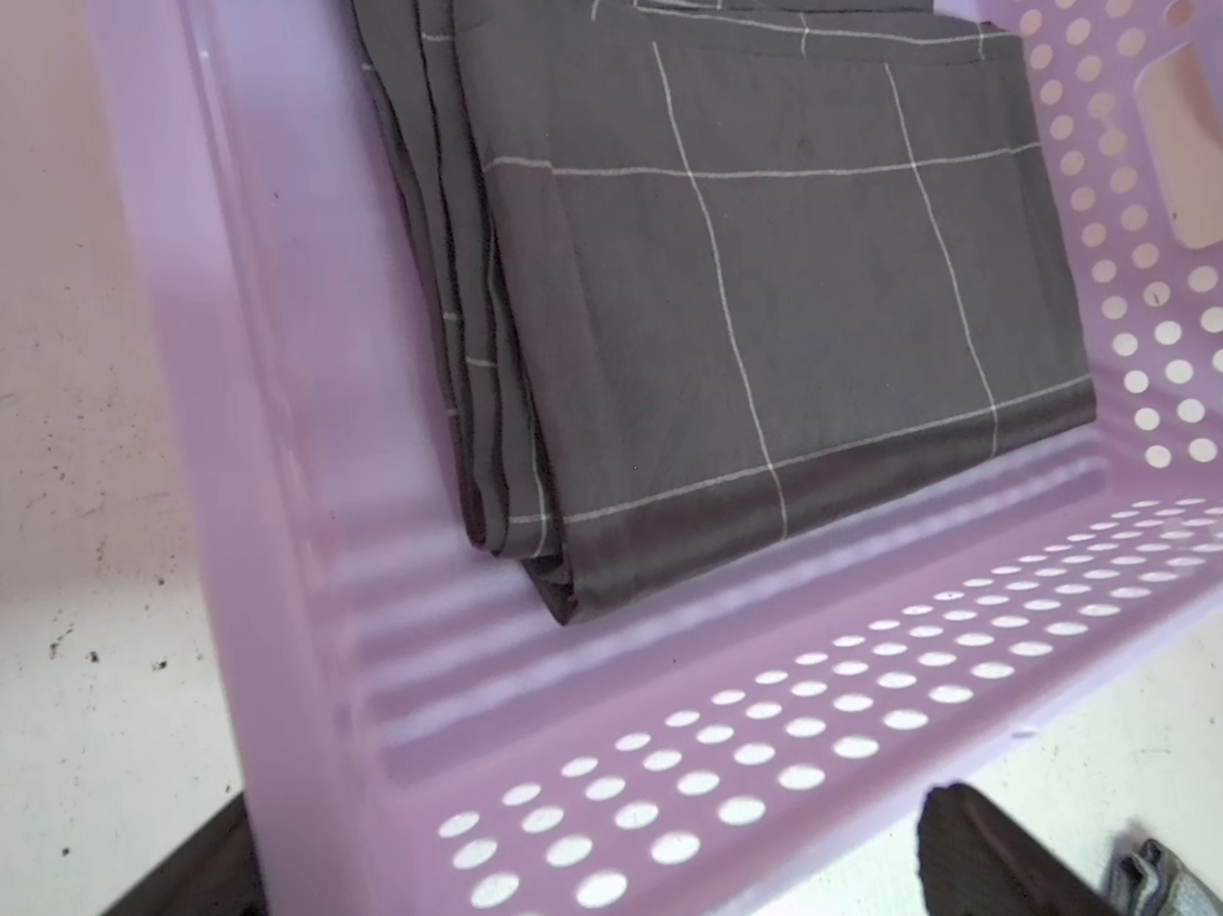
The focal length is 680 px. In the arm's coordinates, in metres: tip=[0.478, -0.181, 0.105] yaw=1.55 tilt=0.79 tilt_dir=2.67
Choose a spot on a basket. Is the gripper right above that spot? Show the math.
Basket: at (447, 733)
Going straight down, the gripper lands at: (471, 727)
Error right in the picture ≈ -0.006 m
Error up in the picture ≈ 0.000 m
Picture right, in the arm's axes = (cos(yaw), sin(yaw)) = (cos(1.55), sin(1.55)) = (0.021, 1.000)
Picture up, in the arm's axes = (-sin(yaw), cos(yaw)) = (-1.000, 0.021)
Move = error right · picture right + error up · picture up = -0.006 · (0.021, 1.000) + 0.000 · (-1.000, 0.021) = (0.000, -0.006) m
New position = tip + move = (0.478, -0.181) + (0.000, -0.006) = (0.478, -0.187) m
Length of the move = √(0.000² + (-0.006)²) = 0.006 m
Lined up (within 0.02 m)? 0.006 < 0.02, so yes
